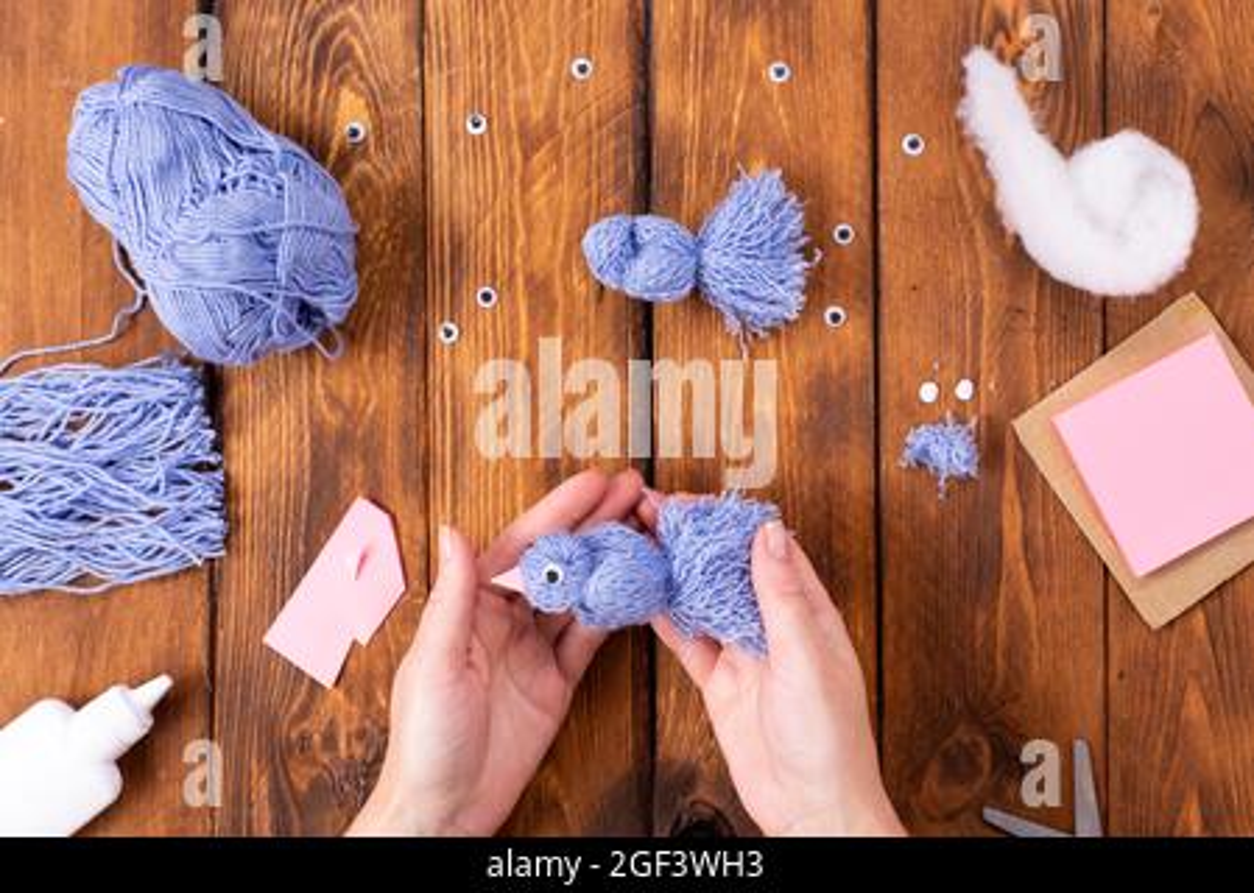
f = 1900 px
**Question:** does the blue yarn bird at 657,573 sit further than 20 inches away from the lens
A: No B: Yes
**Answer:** B

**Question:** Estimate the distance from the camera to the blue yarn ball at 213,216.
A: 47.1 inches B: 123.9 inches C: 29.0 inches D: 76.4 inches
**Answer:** C

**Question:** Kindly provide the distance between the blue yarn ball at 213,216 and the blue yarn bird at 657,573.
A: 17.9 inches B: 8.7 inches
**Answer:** B

